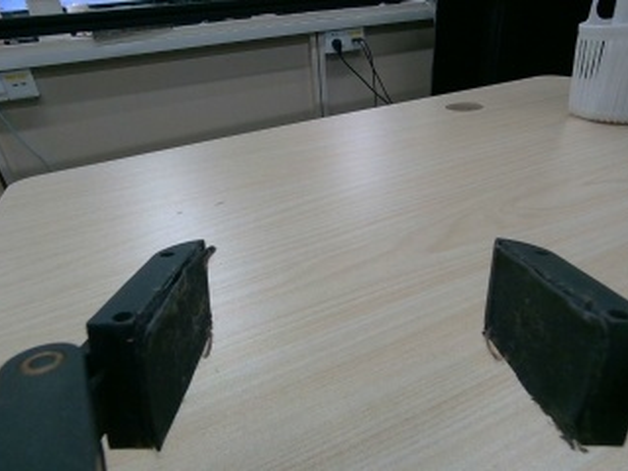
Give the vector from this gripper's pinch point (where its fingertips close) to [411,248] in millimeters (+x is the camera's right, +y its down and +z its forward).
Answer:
(51, 0, 156)

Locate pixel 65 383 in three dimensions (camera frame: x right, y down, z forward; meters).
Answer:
(-0.034, 0.020, 0.058)

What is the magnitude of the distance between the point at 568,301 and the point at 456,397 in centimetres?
10.8

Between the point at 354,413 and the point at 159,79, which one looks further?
the point at 159,79

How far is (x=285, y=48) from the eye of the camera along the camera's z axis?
1.599 meters

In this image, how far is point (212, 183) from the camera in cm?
39.8

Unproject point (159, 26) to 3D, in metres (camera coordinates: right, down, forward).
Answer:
(-0.360, -0.489, 0.992)

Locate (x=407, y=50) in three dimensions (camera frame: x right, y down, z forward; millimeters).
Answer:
(391, -779, 1782)

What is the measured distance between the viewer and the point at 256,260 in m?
0.273

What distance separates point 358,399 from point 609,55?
1.428ft

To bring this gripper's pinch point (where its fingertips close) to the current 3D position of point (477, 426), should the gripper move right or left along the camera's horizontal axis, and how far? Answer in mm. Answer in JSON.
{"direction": "right", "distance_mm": 51}

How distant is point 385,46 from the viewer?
1736 mm

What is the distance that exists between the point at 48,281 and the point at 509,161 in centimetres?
37.8

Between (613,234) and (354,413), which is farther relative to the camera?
(613,234)

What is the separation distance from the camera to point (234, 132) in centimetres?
164.7

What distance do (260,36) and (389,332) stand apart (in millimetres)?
1538

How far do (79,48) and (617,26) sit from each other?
1.424m

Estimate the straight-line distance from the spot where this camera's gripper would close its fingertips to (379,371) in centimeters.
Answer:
8.9

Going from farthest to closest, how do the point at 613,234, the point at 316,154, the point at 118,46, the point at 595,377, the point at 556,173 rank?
the point at 118,46
the point at 316,154
the point at 556,173
the point at 613,234
the point at 595,377

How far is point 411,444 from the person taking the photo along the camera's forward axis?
15.3 centimetres

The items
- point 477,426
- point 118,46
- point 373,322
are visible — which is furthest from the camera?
point 118,46

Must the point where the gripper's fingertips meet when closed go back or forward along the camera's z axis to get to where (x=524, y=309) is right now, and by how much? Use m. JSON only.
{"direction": "back", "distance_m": 0.026}

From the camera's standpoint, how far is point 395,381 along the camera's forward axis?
7.03 inches

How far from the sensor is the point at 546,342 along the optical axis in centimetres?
8.1

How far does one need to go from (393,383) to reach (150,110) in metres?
1.527

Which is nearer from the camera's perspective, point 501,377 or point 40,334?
point 501,377

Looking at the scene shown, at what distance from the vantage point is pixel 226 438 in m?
0.161
